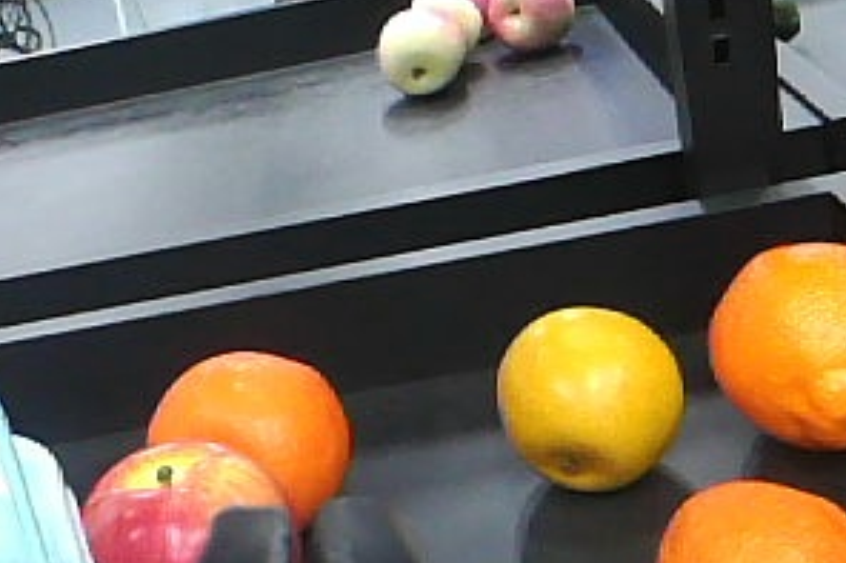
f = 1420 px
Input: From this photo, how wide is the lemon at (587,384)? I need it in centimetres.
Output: 8.1
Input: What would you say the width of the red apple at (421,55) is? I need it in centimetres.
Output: 8.0
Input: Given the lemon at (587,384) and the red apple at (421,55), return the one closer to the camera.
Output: lemon
